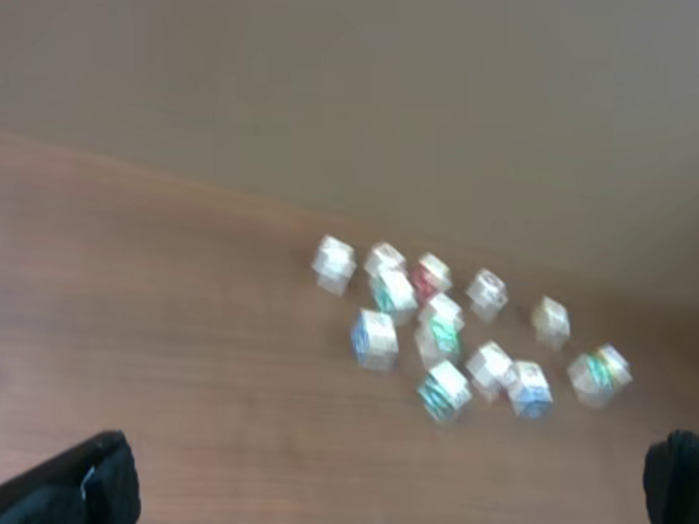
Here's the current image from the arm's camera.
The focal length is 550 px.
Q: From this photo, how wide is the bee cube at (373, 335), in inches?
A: About 1.7 inches.
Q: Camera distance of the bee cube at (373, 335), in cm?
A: Close to 50.8 centimeters.
